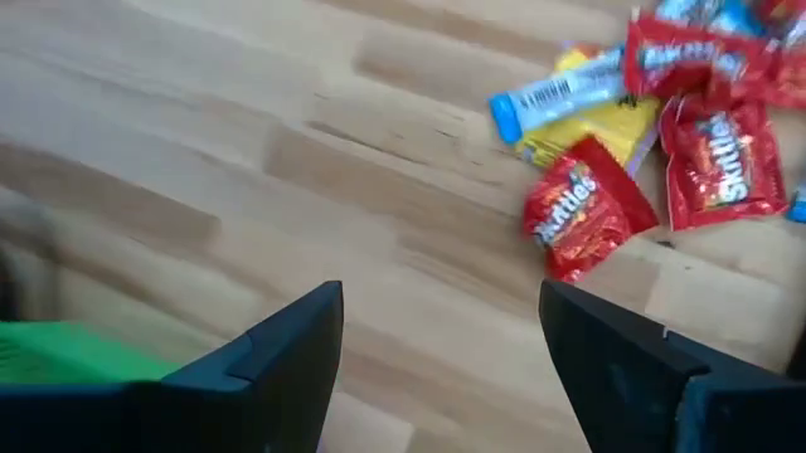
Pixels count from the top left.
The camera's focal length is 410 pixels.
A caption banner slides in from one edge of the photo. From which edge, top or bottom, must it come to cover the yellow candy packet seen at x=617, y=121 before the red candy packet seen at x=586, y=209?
Top.
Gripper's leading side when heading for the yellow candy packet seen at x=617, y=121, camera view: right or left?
Right.
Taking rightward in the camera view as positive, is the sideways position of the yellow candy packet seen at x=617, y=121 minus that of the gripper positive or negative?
Positive.
